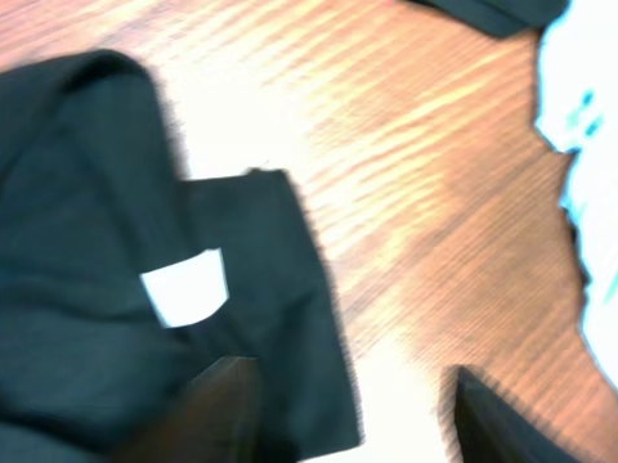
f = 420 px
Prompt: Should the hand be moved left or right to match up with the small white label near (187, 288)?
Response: left

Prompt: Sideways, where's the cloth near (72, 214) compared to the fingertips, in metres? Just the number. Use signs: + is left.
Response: +0.103

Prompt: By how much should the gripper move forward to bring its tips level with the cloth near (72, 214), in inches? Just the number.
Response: 2.8

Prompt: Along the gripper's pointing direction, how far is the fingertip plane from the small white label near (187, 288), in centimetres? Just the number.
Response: 7.9

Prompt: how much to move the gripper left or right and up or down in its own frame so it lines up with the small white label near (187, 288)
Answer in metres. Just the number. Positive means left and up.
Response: (+0.070, -0.028)

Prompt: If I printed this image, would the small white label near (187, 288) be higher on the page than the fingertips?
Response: yes

